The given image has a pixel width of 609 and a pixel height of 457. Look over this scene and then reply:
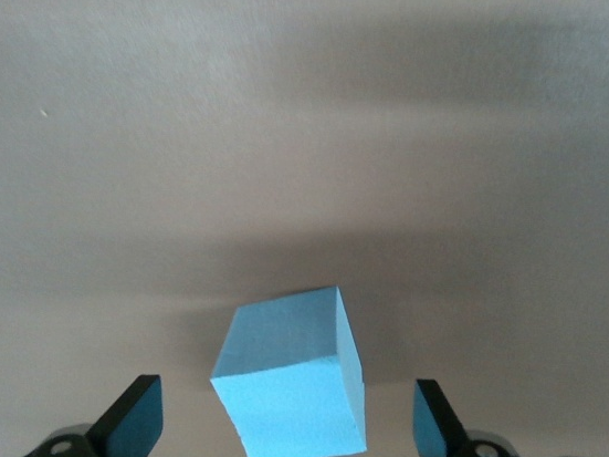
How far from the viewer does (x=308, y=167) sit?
0.211m

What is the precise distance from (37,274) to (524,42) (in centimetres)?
27.5

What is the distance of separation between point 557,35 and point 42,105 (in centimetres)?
23.7

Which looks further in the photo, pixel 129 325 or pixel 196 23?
pixel 129 325

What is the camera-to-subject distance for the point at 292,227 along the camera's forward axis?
0.733 ft

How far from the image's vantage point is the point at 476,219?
8.45 inches

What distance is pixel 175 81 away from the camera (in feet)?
0.658

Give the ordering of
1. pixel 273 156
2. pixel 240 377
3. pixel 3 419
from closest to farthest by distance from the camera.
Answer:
1. pixel 240 377
2. pixel 273 156
3. pixel 3 419

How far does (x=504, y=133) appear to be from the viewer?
19.9 cm

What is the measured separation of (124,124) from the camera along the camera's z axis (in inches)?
8.24

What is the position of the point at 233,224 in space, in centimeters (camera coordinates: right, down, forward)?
(-3.7, -0.2, 22.4)

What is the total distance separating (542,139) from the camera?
19.9 cm

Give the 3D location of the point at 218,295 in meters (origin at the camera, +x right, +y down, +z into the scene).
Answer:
(-0.048, 0.038, 0.241)

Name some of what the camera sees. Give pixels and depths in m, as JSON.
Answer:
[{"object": "block", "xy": [290, 386], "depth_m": 0.188}]

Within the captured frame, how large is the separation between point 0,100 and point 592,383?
354 mm

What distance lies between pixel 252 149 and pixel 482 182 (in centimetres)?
11.3

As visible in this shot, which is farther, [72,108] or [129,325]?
[129,325]

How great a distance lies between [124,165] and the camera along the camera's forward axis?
0.711 feet
